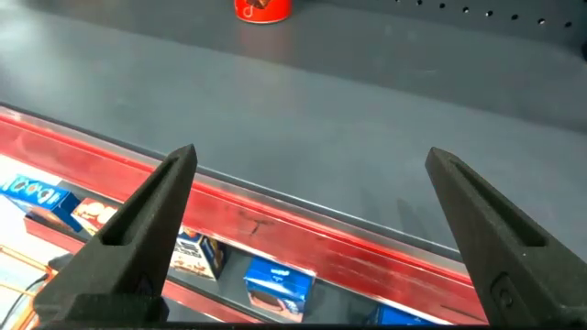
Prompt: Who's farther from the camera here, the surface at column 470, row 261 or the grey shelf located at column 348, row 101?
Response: grey shelf located at column 348, row 101

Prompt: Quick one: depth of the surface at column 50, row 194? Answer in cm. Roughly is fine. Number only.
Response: 54

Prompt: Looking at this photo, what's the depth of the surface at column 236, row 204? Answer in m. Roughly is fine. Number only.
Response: 0.18

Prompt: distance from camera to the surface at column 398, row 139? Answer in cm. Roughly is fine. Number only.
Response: 20

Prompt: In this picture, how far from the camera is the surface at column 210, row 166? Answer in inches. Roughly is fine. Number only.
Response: 7

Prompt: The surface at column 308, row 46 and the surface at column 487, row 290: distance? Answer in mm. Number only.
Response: 244

